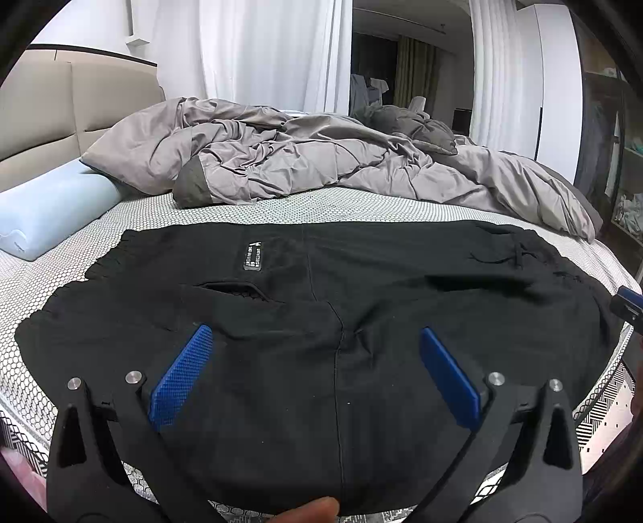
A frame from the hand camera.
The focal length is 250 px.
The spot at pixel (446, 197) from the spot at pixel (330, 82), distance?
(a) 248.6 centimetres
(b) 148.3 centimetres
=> (b)
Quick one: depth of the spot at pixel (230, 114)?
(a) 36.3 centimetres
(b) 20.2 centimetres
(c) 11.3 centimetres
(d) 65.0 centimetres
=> (d)
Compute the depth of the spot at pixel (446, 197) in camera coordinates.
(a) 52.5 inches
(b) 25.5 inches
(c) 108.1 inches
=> (b)
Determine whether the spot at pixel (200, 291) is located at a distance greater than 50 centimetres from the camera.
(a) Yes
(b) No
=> (b)
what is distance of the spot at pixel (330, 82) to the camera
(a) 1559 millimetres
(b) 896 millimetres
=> (a)
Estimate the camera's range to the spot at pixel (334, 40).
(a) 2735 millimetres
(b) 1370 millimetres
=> (b)
